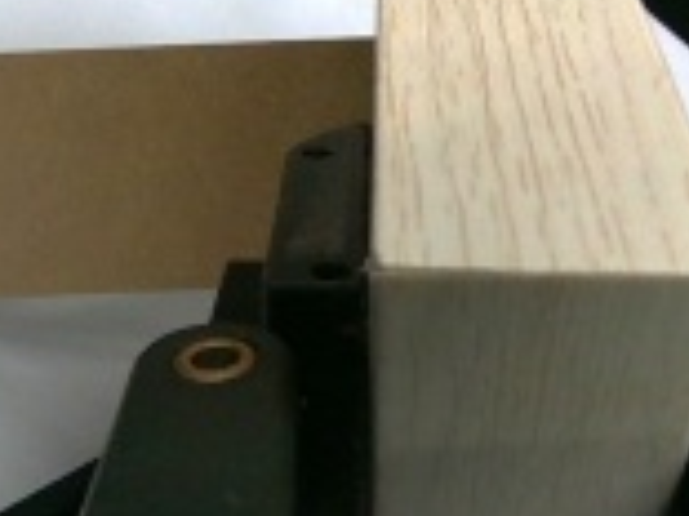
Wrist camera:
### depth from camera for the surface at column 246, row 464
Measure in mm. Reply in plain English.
65 mm.

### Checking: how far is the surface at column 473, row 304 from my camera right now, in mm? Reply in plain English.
About 61 mm from the camera.

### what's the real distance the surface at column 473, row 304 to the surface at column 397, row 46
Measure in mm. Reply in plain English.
Looks like 26 mm.

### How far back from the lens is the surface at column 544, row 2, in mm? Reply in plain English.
That's 83 mm.

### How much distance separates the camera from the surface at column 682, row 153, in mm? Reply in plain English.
Estimated at 68 mm.

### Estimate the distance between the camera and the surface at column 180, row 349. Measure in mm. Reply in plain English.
About 78 mm from the camera.

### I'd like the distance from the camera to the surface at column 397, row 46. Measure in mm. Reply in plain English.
77 mm, roughly.

